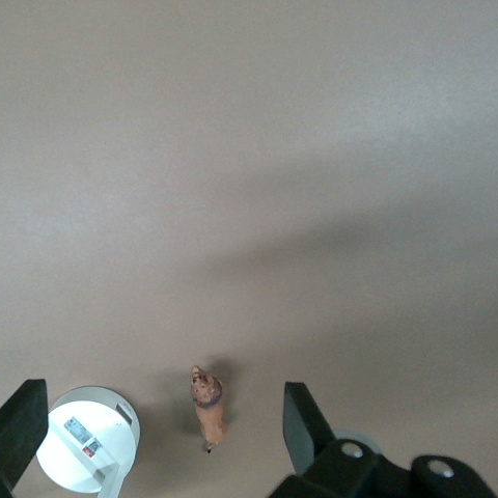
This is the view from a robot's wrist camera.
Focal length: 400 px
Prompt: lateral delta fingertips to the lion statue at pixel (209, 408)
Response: 2.8 cm right

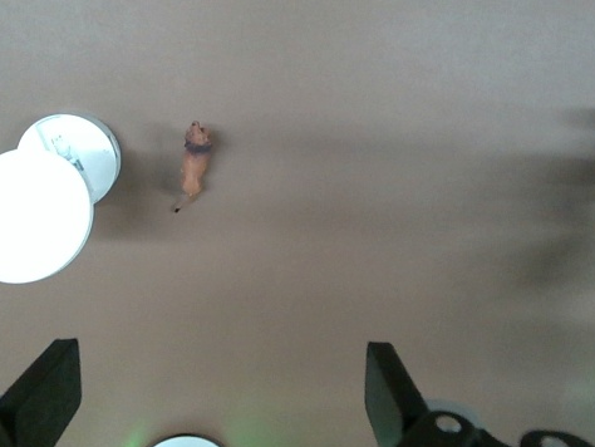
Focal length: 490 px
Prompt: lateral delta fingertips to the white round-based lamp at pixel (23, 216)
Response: 18.7 cm left

